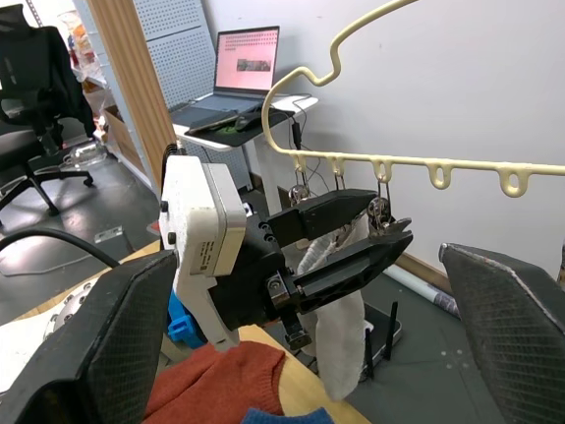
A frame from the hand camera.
Input: what's the real distance the spot at column 231, row 370 to the spot at column 220, row 33
Answer in inches.
Output: 49
Input: What is the range offset of the spot at column 164, row 407 behind the spot at column 205, row 255 in inches?
Output: 9
Input: I'd like the distance from the camera to the spot at column 100, row 303. Answer in inches.
Output: 3
Input: How far does the spot at column 220, row 33 lie from the point of view of this shot in inches?
Output: 53
Input: Between the spot at column 334, row 194 and the spot at column 238, row 206, which is at greater depth?
Output: spot at column 334, row 194
Input: What is the true 3D distance from the spot at column 205, row 255 to the spot at column 238, row 206 in inches?
Output: 1
Input: What depth would a depth sensor at the camera report for the spot at column 231, row 370 in inches?
Output: 16
